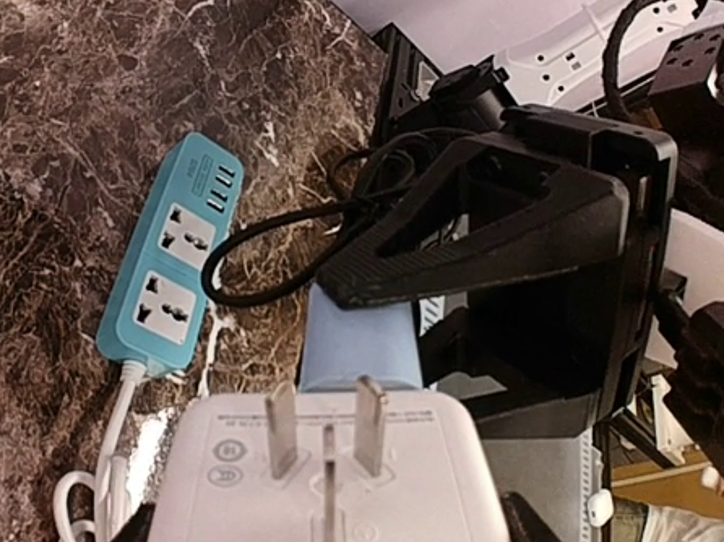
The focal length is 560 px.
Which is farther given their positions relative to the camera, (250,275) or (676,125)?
(250,275)

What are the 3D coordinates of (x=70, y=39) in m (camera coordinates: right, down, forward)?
(-0.204, -0.162, 0.331)

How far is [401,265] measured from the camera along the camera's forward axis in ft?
0.439

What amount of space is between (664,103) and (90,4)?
0.387 metres

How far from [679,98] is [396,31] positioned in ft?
1.812

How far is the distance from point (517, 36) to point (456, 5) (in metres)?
0.098

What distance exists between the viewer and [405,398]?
10.6cm

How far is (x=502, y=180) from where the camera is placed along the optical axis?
0.159m

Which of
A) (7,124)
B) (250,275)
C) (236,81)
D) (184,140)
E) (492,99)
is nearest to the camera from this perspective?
(7,124)

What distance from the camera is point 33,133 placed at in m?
0.294

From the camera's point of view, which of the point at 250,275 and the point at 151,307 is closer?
the point at 151,307

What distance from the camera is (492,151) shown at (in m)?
0.161

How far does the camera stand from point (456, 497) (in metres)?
0.085

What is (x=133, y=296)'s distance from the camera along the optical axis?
0.285 meters

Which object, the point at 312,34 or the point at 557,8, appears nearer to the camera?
the point at 312,34

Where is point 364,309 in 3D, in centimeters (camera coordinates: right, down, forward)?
(0.1, 0.9, 13.5)

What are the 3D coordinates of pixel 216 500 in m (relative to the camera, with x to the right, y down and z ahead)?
(-0.023, 0.037, 0.082)

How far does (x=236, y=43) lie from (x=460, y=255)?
0.406m

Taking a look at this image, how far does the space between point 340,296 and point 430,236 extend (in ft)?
0.126

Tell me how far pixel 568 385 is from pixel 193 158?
0.273 m

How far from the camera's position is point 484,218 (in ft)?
0.540

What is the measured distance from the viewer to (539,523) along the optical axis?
8.4cm

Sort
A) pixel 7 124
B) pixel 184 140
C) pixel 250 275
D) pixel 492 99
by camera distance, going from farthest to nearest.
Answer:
pixel 492 99 > pixel 250 275 > pixel 184 140 > pixel 7 124
